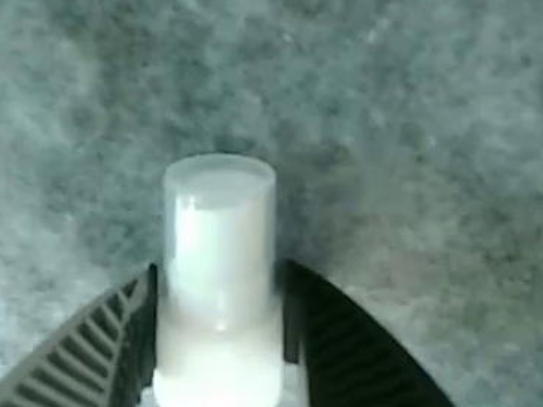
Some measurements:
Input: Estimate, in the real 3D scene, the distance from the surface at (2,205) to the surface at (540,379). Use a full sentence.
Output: distance from the surface at (2,205) to the surface at (540,379) is roughly 108 mm
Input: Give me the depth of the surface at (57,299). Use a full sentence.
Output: In this image, the depth of the surface at (57,299) is roughly 124 mm.
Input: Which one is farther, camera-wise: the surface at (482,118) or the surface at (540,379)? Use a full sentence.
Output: When the surface at (482,118) and the surface at (540,379) are compared by camera distance, the farther is the surface at (540,379).
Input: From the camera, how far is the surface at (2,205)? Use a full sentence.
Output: Seen from the camera, the surface at (2,205) lies at a depth of 117 mm.
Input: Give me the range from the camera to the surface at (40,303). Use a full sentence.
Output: The range from the camera to the surface at (40,303) is 125 mm.
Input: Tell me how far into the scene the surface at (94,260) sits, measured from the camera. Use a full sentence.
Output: The distance from the camera to the surface at (94,260) is 122 mm.
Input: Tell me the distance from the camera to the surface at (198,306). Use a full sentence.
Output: The scene depth at the surface at (198,306) is 114 mm.
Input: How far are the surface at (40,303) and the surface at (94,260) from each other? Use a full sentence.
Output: The surface at (40,303) and the surface at (94,260) sit about 14 mm from each other.
